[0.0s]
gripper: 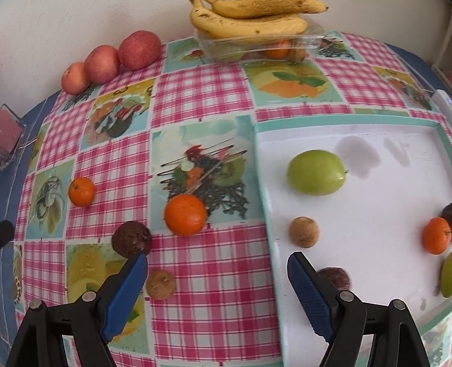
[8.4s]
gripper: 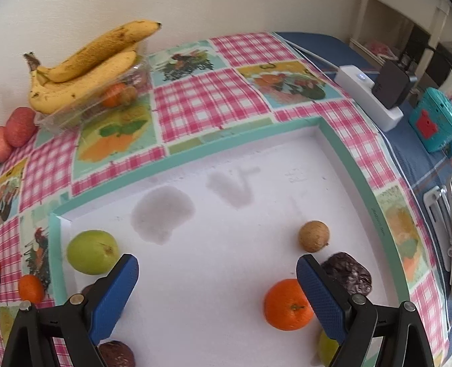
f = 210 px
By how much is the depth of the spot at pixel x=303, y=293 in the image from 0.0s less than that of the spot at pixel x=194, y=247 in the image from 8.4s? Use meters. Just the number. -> 0.076
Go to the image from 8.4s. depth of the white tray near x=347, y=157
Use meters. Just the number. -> 0.166
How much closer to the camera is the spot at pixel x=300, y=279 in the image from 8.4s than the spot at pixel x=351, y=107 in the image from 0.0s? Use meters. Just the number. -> 0.109
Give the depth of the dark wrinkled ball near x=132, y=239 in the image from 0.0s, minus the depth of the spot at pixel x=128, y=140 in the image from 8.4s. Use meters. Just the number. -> -0.059
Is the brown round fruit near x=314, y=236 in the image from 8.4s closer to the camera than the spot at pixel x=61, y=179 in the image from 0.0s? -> Yes.
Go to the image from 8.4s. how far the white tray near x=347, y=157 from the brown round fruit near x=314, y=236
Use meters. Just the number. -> 0.084
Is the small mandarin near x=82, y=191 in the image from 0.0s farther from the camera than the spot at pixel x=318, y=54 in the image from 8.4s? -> No.
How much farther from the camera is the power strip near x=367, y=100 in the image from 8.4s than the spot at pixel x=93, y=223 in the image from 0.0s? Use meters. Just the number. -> 0.029
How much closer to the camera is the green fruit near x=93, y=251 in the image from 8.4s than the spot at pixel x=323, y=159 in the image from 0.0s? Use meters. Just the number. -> 0.024
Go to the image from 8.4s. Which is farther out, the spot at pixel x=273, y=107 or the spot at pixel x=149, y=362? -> spot at pixel x=273, y=107
